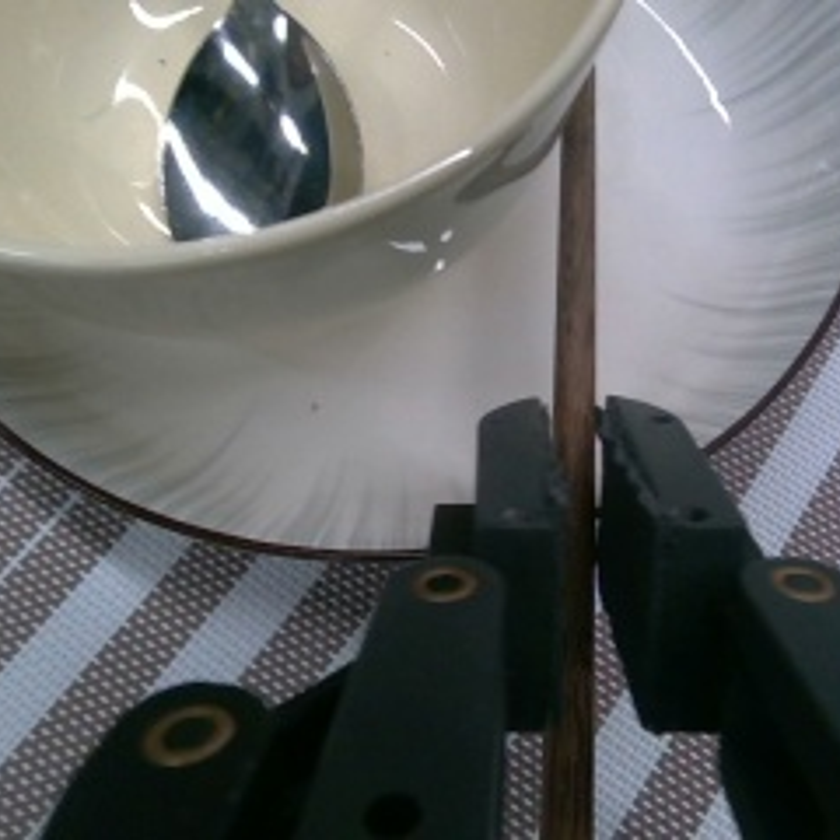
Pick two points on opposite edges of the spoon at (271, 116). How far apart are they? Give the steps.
Actual size ~ 3.0 cm
Endpoints: (167, 123), (352, 112)
Apparent size = sqrt((352 - 167)**2 + (123 - 112)**2) = 185 px
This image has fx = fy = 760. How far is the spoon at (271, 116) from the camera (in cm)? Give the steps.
Depth = focal length * actual size / apparent size = 760 * 3.0 / 185 = 12.3 cm
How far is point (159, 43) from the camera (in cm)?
15.2
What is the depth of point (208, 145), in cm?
12.3
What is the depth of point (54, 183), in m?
0.139
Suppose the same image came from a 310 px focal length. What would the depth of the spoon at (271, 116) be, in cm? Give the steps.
Depth = focal length * actual size / apparent size = 310 * 3.0 / 185 = 5.0 cm
